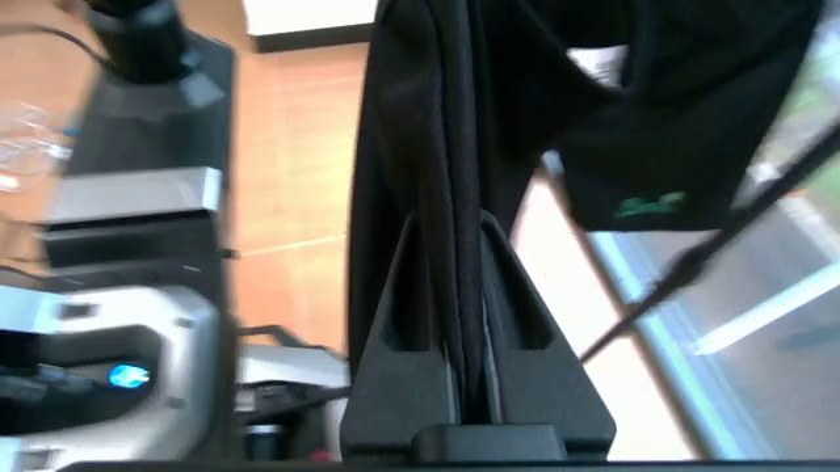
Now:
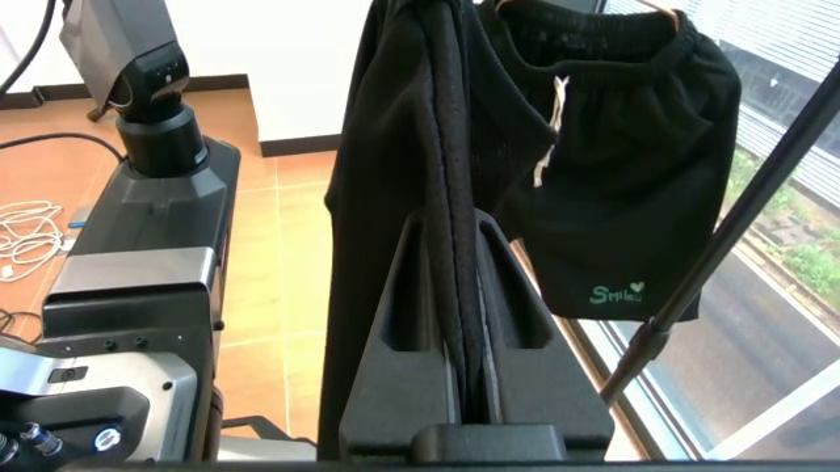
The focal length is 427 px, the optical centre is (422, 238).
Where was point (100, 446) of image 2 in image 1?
[121, 383]
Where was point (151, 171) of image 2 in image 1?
[135, 75]
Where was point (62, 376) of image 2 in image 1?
[72, 314]
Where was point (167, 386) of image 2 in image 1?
[185, 323]
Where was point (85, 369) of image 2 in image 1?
[96, 306]
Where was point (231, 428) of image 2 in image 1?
[248, 336]
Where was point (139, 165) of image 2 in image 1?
[121, 69]
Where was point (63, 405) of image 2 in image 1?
[78, 344]
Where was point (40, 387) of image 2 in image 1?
[49, 325]
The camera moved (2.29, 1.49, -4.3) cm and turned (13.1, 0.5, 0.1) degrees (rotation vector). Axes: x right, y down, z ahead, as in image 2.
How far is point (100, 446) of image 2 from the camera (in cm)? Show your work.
In image 1: (121, 383)
Lens distortion: too large to triangulate
Depth by eye ≈ 30.3 cm
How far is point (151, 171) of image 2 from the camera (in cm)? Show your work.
In image 1: (135, 75)
Lens distortion: small
With the camera's turn undone = (135, 75) rotated by (-13.1, -0.5, -0.1) degrees = (146, 179)
Shift in y = 179 - 171 = 8 px, too small to triangulate
Depth by eye ≈ 46.3 cm
